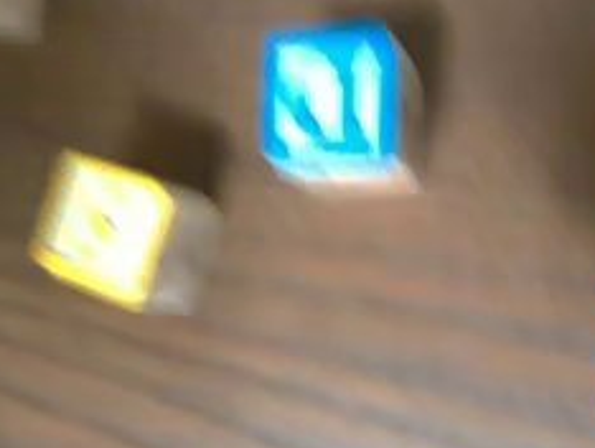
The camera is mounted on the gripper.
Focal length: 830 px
Turning the photo upside down by flipping it top to bottom, on which side would the dog cube at (128, 235) appear, left or right?
left
If the robot kept only the left half of the image, would the dog cube at (128, 235) still be visible?
yes
